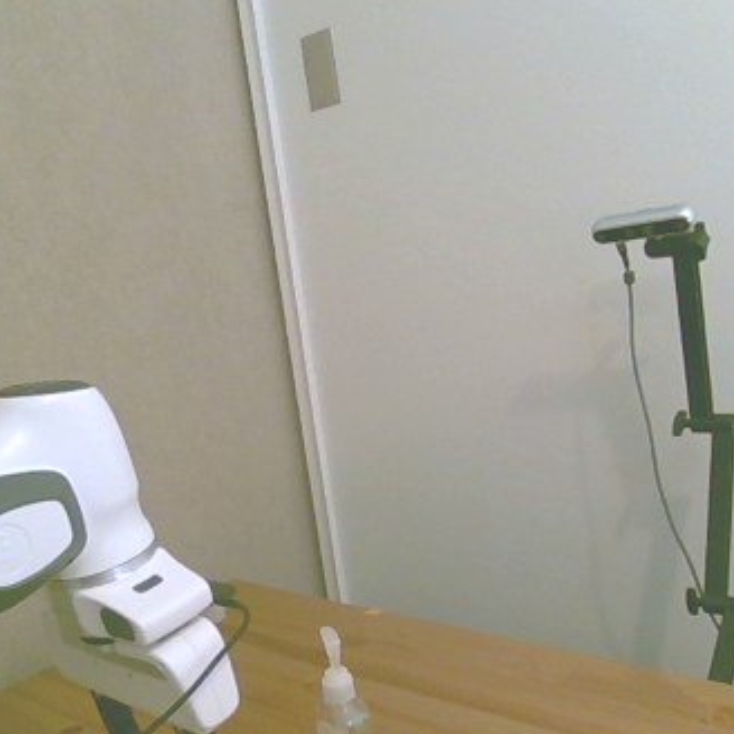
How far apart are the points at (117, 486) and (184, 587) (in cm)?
8.4
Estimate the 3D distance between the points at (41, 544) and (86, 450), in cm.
7.4
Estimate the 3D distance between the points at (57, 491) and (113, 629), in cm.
11.1
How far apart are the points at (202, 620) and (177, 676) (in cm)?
4.3
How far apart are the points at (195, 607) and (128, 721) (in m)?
0.18
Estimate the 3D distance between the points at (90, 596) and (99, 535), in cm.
4.3
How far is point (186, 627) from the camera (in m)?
0.62
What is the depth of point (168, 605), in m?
0.61
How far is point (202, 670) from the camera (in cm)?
61.5
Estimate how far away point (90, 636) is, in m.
0.65
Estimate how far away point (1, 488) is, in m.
0.54
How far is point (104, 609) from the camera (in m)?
0.61
